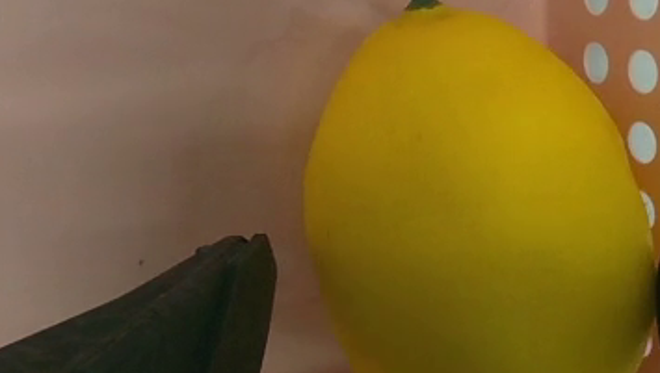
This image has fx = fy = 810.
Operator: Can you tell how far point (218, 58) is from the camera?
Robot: 16.8 cm.
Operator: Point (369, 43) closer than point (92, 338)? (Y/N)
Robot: N.
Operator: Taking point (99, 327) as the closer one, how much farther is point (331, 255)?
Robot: 3.9 cm.
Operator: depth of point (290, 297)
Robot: 18.5 cm.
